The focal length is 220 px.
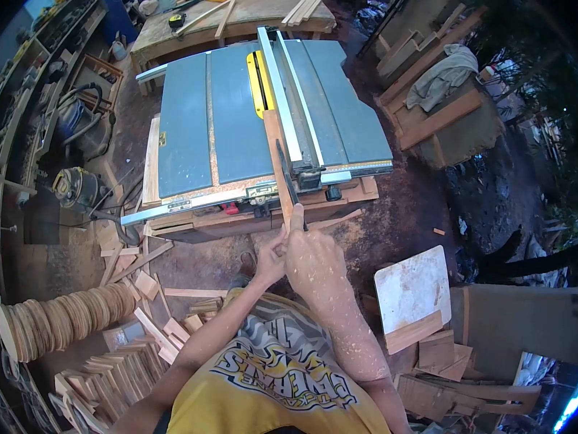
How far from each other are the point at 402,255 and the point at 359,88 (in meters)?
1.348

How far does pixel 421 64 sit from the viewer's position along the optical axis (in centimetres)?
112.0

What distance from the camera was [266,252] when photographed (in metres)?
0.471

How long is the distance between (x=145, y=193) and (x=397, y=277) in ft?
3.959

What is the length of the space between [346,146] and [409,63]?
1.396 m

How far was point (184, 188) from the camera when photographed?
53.1 centimetres

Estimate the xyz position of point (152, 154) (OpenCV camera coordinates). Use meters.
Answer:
(-0.554, -0.264, 0.762)

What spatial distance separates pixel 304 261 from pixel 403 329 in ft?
3.383

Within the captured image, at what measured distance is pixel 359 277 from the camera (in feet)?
4.590

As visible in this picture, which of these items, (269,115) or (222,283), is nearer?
(269,115)

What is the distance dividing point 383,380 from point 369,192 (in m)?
0.766

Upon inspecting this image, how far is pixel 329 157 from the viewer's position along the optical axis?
580mm

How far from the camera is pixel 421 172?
60.95 inches

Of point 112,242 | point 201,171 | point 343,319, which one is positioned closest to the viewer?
point 343,319

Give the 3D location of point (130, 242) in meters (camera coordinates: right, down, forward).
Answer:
(-1.045, 0.153, 1.195)

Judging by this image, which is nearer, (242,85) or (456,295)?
(242,85)

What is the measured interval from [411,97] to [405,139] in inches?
14.12

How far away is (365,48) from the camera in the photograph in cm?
155.6

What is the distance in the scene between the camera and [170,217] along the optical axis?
0.780m

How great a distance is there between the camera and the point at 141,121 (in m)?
1.399

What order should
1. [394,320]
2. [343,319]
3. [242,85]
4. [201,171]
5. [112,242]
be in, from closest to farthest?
[343,319], [201,171], [242,85], [394,320], [112,242]

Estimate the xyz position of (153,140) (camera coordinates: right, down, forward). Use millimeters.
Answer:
(-563, -327, 771)

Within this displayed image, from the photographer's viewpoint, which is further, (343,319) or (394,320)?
(394,320)
